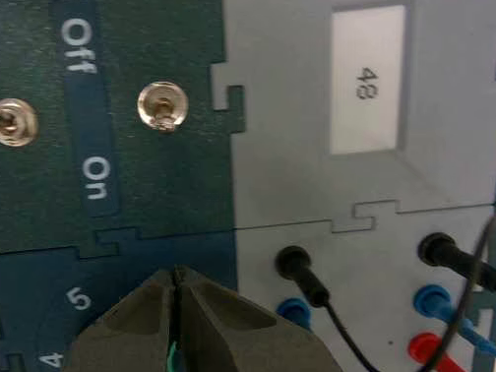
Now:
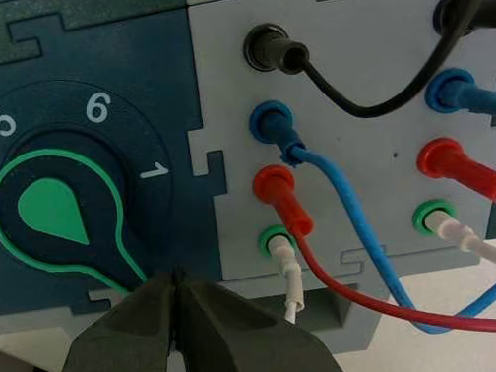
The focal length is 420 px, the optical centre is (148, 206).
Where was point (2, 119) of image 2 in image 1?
[79, 297]
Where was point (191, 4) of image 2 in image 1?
[238, 228]
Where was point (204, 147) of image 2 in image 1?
hidden
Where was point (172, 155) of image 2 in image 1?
hidden
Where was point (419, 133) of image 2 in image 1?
[409, 327]
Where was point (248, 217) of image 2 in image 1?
out of view
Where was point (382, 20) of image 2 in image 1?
[380, 248]
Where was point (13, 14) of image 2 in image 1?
[101, 225]
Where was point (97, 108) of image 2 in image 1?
hidden
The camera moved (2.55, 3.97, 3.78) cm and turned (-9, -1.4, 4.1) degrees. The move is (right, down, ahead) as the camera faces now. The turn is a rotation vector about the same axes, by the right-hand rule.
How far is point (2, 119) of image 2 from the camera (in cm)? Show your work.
In image 1: (79, 297)
Lens distortion: small
Corrected for the turn = (79, 297) rotated by (9, 1.4, -4.1) degrees = (95, 234)
Parallax in y = 234 − 119 = 115 px
Pixels from centre = 234 − 206 = 28 px
Depth = (focal length × move down − pixels from centre × move ahead) / parallax = (420 × 3.97 − 28 × 3.78) / 115 = (1667.4 − 105.84) / 115 = 1561.56 / 115 = 13.6 cm
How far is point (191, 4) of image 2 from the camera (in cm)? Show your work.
In image 1: (238, 228)
Lens distortion: small
Corrected for the turn = (238, 228) rotated by (9, 1.4, -4.1) degrees = (248, 155)
Parallax in y = 155 − 4 = 151 px
Pixels from centre = 155 − 206 = -51 px
Depth = (focal length × move down − pixels from centre × move ahead) / parallax = (420 × 3.97 − (-51) × 3.78) / 151 = (1667.4 − (-192.78)) / 151 = 1860.18 / 151 = 12.3 cm
